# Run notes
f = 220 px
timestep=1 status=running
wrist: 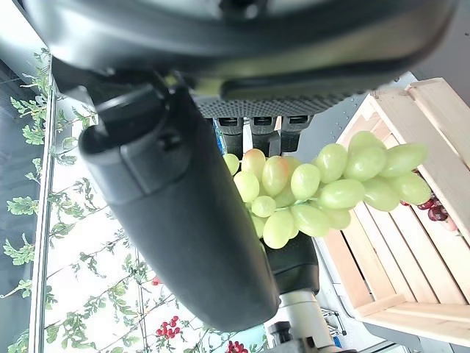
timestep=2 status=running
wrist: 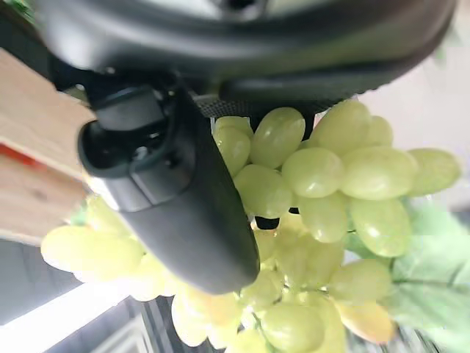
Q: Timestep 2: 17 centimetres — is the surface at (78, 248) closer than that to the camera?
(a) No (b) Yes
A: b
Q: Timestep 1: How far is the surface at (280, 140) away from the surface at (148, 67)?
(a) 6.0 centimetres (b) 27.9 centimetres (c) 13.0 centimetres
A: c
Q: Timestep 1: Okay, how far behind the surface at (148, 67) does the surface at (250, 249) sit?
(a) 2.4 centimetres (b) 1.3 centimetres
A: a
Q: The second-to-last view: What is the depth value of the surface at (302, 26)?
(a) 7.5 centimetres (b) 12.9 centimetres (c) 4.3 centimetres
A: c
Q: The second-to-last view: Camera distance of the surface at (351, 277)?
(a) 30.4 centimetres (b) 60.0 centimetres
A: b
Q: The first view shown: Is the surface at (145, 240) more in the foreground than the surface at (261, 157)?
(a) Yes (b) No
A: a
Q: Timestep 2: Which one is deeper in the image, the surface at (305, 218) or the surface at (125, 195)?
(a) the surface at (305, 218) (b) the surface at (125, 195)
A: a
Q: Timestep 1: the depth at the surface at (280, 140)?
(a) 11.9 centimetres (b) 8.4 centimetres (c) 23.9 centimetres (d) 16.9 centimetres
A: d
